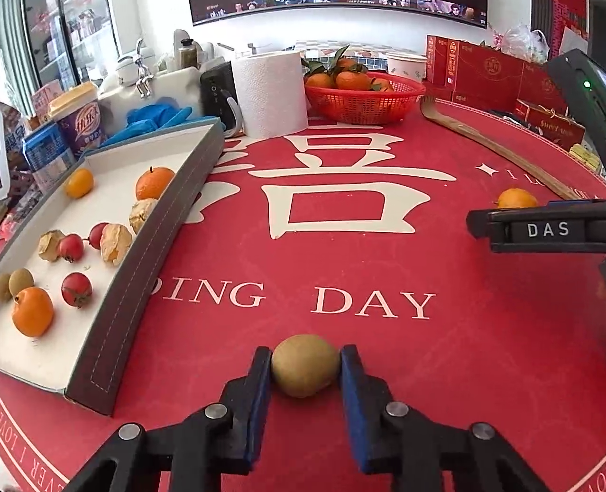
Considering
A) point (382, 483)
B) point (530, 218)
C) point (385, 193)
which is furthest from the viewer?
point (385, 193)

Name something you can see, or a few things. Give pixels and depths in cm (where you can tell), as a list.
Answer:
- long grey tray (155,244): 16.5 cm
- brownish-green kiwi (305,365): 10.0 cm
- large orange (32,312)
- red tablecloth (478,360): 11.5 cm

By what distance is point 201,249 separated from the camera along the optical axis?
187 mm

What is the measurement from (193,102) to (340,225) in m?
0.276

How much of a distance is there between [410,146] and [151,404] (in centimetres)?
31.7

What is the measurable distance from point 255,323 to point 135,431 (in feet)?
0.287

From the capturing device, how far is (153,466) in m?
0.056

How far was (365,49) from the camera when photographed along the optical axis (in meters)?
1.352

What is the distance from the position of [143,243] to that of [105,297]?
0.045 m

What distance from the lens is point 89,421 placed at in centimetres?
10.0

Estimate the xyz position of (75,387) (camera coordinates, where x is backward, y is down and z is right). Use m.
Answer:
(-0.083, 0.055, -0.097)

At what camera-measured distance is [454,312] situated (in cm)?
13.7

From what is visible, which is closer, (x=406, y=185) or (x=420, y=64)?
(x=406, y=185)

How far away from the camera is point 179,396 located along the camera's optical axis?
0.373 ft

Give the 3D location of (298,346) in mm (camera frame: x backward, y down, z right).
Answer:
(-105, 37, -2)

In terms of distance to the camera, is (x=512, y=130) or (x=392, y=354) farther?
(x=512, y=130)

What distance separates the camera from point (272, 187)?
23.6 centimetres

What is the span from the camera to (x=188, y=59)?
0.299 meters
